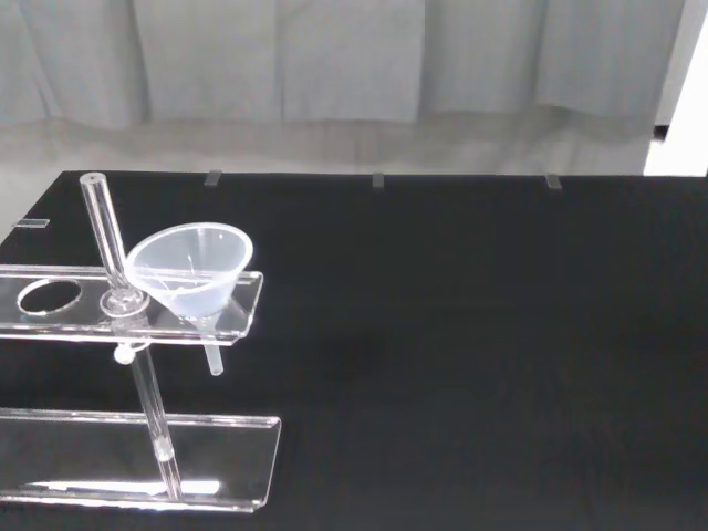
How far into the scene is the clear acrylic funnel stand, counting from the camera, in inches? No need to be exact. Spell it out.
twenty inches

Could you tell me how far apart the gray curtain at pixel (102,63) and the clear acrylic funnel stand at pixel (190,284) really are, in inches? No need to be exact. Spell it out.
thirty-three inches

